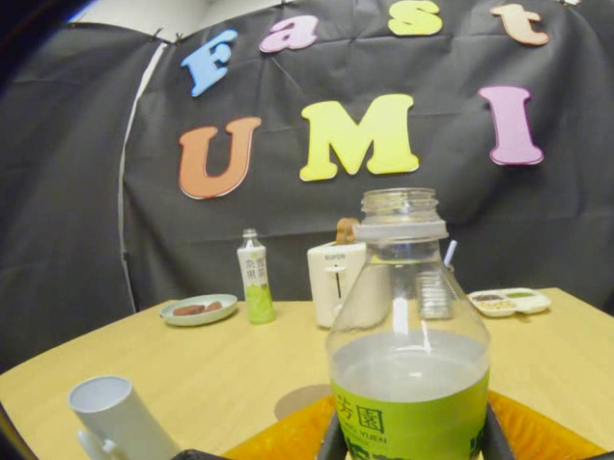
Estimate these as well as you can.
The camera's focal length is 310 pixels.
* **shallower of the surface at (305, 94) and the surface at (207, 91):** surface at (305, 94)
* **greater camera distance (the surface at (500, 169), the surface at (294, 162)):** surface at (294, 162)
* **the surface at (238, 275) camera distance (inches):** 36.3
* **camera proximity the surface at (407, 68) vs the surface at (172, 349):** surface at (172, 349)
